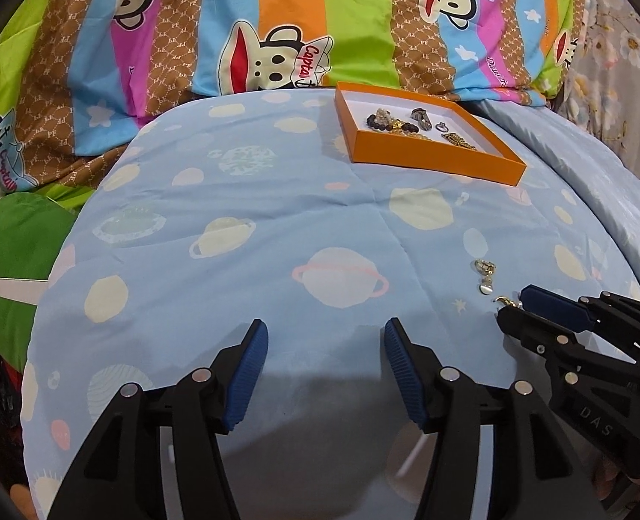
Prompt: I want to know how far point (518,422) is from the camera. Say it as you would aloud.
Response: Forty-six millimetres.

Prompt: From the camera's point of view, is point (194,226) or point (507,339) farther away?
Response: Point (194,226).

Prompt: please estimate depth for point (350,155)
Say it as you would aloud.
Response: Two hundred thirty-four millimetres.

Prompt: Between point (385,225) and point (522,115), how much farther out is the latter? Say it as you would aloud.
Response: Two hundred nineteen millimetres.

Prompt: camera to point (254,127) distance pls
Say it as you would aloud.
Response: Two hundred sixty-six millimetres.

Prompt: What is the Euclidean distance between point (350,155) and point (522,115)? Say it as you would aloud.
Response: Five hundred twelve millimetres.

